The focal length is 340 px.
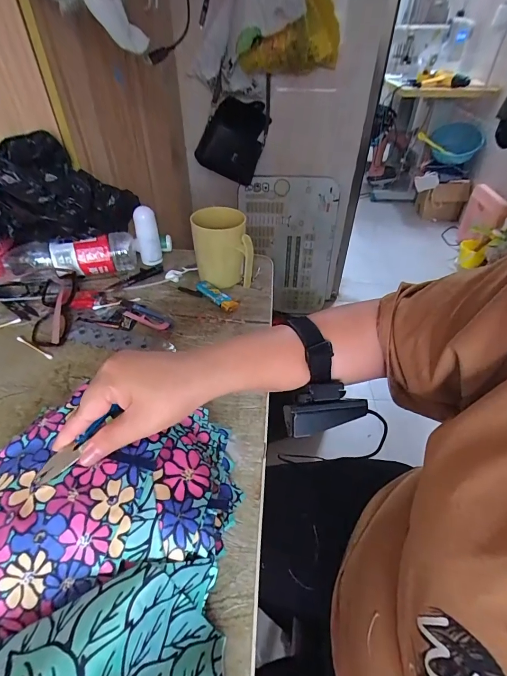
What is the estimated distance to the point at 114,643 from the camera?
193mm

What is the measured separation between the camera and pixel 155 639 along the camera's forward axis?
213mm

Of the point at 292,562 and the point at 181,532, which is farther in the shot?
the point at 292,562

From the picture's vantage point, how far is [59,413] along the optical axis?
0.291 metres

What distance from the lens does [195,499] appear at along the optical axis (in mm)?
257

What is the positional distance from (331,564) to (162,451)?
281 mm

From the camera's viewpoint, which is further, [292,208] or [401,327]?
[292,208]

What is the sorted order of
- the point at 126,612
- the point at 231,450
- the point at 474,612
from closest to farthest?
1. the point at 474,612
2. the point at 126,612
3. the point at 231,450

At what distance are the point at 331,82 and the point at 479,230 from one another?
4.071 feet

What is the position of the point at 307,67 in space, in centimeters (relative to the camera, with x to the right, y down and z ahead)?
(16.8, -84.8, 107.6)

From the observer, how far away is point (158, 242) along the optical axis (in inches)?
23.47

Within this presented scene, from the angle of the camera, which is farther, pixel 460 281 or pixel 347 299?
pixel 347 299

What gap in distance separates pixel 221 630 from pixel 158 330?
34.0cm

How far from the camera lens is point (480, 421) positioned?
197 mm

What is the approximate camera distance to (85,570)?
0.222m

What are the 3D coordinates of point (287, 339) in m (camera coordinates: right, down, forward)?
(0.029, 0.001, 0.295)

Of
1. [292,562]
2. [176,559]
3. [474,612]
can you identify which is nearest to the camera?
[474,612]

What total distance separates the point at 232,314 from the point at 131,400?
0.283 metres

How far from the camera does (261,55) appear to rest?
0.982 metres

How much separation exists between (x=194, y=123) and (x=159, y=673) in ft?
4.545

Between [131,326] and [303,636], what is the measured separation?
0.447 meters

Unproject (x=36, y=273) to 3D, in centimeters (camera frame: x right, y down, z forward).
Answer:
(-34.8, -10.4, 55.0)

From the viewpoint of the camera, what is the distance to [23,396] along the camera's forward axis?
0.399 meters
